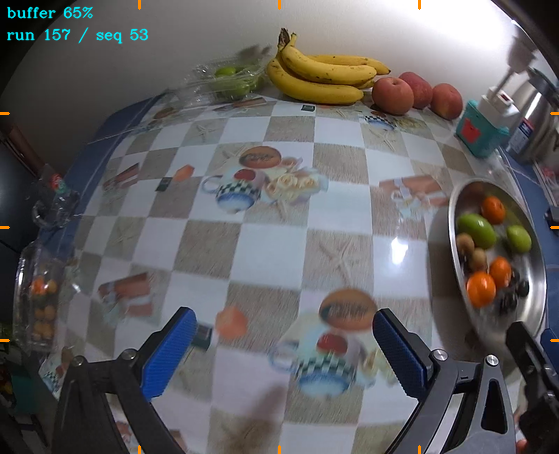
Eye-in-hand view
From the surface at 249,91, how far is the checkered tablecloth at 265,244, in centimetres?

Estimated: 30.3 cm.

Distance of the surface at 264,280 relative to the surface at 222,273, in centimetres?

roughly 4.2 cm

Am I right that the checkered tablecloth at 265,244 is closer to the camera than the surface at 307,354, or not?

Nope.

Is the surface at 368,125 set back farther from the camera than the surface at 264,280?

Yep.

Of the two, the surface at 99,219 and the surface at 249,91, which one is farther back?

That would be the surface at 249,91.

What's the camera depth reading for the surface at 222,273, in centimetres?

Roughly 19.9 cm from the viewpoint.

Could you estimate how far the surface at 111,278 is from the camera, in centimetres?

20.5 cm, roughly.

